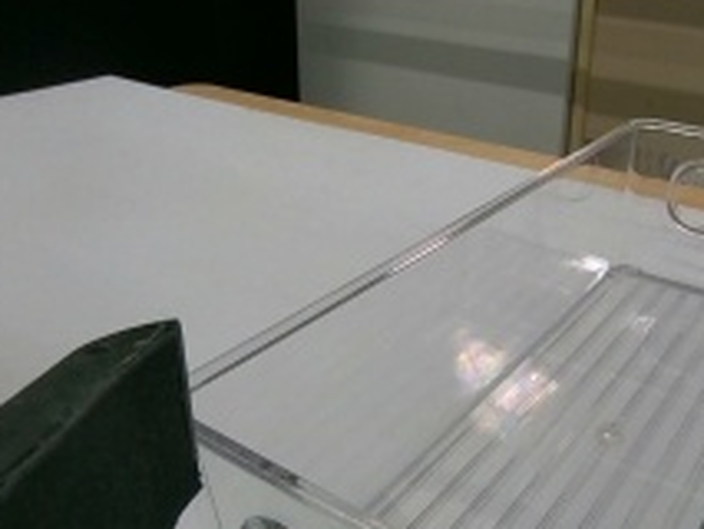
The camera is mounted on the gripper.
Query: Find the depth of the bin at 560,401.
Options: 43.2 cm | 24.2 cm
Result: 24.2 cm
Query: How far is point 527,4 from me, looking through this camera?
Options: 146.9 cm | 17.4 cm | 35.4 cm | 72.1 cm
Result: 146.9 cm
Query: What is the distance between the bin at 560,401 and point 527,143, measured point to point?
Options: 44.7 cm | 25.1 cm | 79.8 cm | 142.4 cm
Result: 142.4 cm
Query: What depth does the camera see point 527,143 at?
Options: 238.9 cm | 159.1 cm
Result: 159.1 cm
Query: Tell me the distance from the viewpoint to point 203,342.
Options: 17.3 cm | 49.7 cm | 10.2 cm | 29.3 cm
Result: 29.3 cm
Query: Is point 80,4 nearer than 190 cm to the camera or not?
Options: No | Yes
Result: Yes
